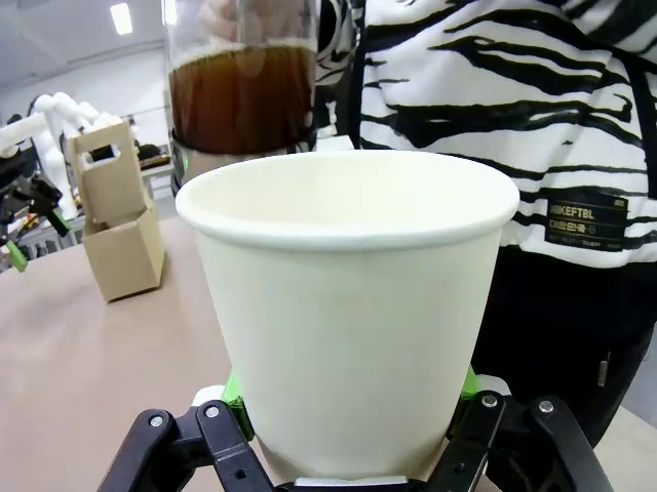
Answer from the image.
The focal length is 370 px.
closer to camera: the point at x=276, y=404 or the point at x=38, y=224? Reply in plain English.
Closer: the point at x=276, y=404
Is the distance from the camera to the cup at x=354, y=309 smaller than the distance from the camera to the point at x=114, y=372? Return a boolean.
True
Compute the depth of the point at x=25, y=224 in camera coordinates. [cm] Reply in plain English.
Depth: 174.2 cm.
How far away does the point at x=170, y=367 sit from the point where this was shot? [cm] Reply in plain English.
That's 30.4 cm.
